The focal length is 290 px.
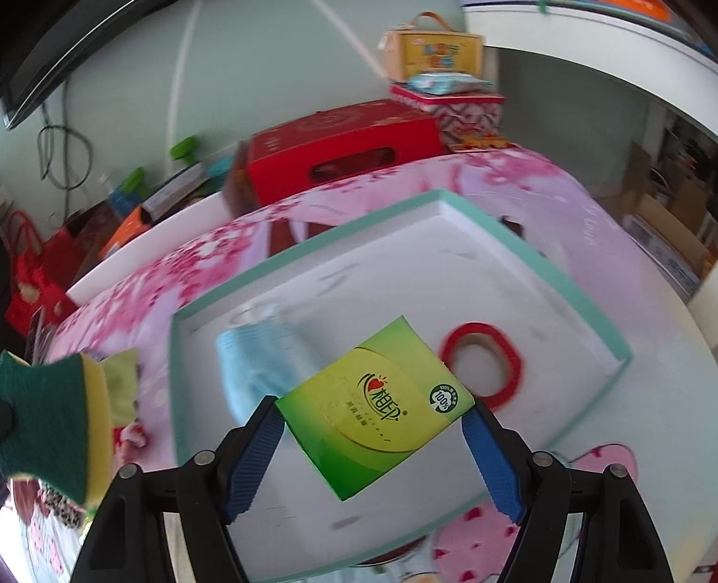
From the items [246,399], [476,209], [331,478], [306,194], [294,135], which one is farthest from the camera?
[294,135]

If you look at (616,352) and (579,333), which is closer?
(616,352)

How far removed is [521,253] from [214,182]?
0.56 m

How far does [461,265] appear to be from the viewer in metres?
0.23

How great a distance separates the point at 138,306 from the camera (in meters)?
0.30

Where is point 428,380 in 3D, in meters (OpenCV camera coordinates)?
(0.026, 0.033, 0.102)

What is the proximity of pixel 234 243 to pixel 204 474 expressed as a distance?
0.31 m

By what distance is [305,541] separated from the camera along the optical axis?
120 mm

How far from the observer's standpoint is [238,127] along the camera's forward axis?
22.21 inches

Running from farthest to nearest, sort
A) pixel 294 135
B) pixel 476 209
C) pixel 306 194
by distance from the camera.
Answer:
1. pixel 294 135
2. pixel 306 194
3. pixel 476 209

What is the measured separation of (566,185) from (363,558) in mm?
435

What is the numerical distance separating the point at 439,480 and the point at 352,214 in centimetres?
27.0

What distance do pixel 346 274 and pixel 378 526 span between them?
7.76 inches

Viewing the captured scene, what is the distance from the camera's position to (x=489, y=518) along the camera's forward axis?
10.9 centimetres

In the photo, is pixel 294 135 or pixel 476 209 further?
pixel 294 135

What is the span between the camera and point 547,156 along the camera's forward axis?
0.81m

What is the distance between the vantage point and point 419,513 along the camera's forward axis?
0.12 m

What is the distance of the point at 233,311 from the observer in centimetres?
25.3

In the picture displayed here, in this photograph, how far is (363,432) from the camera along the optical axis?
0.09m

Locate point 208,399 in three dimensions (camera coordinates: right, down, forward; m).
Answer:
(-0.121, 0.082, 0.196)

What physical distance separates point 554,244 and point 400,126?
0.33 meters

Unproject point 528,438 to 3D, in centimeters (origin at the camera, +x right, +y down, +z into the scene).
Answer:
(10.1, 8.5, 13.4)

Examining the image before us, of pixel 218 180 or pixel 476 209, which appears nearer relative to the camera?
pixel 476 209
